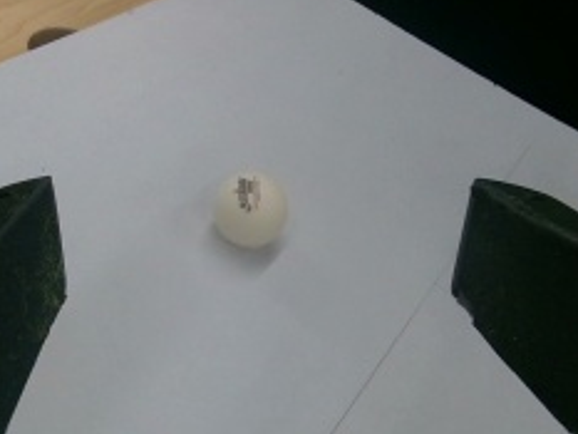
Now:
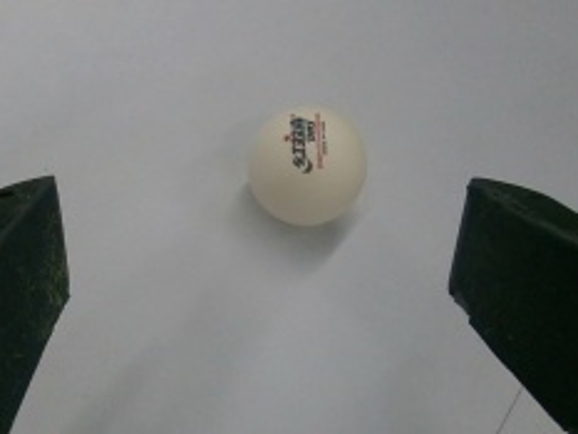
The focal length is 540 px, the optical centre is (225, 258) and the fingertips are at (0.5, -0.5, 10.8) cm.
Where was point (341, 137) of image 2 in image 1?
[269, 190]
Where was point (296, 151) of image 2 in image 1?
[241, 199]
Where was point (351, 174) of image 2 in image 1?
[278, 210]
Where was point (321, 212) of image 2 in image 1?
[259, 236]
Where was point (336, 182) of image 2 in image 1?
[267, 217]
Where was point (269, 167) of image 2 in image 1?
[226, 209]
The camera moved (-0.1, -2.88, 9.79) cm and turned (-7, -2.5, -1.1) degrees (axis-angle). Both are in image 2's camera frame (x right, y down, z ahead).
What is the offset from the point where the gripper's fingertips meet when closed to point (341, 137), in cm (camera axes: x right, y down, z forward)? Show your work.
Match in image 1: (269, 190)
Lens distortion: small
With the camera's turn undone = (269, 190) rotated by (7, 2.5, 1.1) degrees = (296, 122)
Parallax in x = 296 - 341 = -45 px
Pixels from centre = 296 - 225 = 71 px
Depth = (focal length * move right - pixels from centre * move ahead) / parallax = (540 * (-0.1) - 71 * 9.79) / (-45) = (-54 - 695.09) / (-45) = -749.09 / (-45) = 16.6 cm
Right of the camera = (x - centre x) * depth / focal length = (341 - 225) * 16.6 / 540 = 3.6 cm
Down from the camera = (y - centre y) * depth / focal length = (137 - 258) * 16.6 / 540 = -3.7 cm
From the fingertips = (right, down, depth) - fingertips = (3.6, -3.7, 16.6) - (0.5, -0.5, 10.8) = (3.1, -3.2, 5.8) cm
Between the fingers? no
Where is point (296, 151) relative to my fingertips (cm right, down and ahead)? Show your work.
Match in image 1: (241, 199)
Lens distortion: small
With the camera's turn undone = (241, 199) rotated by (7, 2.5, 1.1) degrees = (267, 131)
Parallax in x = 267 - 296 = -29 px
Pixels from centre = 267 - 225 = 42 px
Depth = (focal length * move right - pixels from centre * move ahead) / parallax = (540 * (-0.1) - 42 * 9.79) / (-29) = (-54 - 411.18) / (-29) = -465.18 / (-29) = 16.0 cm
Right of the camera = (x - centre x) * depth / focal length = (296 - 225) * 16.0 / 540 = 2.1 cm
Down from the camera = (y - centre y) * depth / focal length = (151 - 258) * 16.0 / 540 = -3.2 cm
From the fingertips = (right, down, depth) - fingertips = (2.1, -3.2, 16.0) - (0.5, -0.5, 10.8) = (1.6, -2.7, 5.2) cm
Between the fingers? no
